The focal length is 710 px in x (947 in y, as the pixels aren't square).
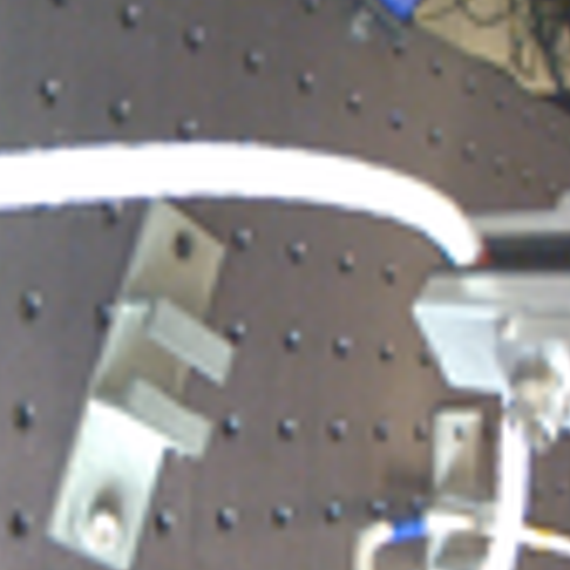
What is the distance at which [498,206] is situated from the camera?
34.0cm

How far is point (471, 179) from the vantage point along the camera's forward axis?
32.8 centimetres

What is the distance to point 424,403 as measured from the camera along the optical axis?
30.5cm

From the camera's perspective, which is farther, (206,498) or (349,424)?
(349,424)

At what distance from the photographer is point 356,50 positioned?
284mm

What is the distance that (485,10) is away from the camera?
1.61 meters

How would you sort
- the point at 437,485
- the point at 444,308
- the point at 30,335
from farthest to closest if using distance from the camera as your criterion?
the point at 437,485, the point at 30,335, the point at 444,308

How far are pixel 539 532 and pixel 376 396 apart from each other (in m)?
0.14

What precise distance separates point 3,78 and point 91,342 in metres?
0.07

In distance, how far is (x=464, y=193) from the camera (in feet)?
1.06

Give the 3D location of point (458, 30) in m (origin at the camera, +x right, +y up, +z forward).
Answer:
(0.396, 0.439, 1.563)

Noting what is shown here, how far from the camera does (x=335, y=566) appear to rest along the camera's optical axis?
0.897ft

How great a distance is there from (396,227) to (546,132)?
0.13 m

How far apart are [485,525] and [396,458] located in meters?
0.04

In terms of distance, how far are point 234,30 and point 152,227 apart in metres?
0.06

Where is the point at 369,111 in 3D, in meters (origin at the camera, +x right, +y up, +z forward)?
(0.035, 0.053, 0.288)

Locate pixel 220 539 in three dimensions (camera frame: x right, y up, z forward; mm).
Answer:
(-23, -66, 242)

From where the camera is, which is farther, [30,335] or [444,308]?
[30,335]

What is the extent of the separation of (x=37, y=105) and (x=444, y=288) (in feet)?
0.44

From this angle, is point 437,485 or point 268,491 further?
point 437,485

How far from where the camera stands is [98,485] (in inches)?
8.37

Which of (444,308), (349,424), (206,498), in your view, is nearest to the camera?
(444,308)

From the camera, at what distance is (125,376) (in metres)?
0.21
